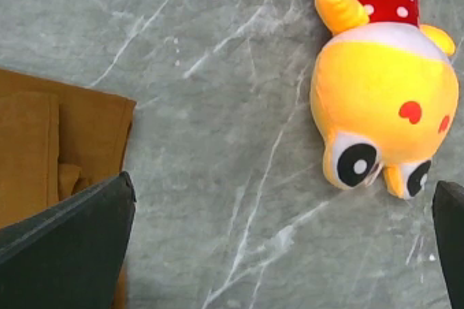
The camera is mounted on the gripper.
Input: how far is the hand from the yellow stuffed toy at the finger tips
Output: around 7.5 in
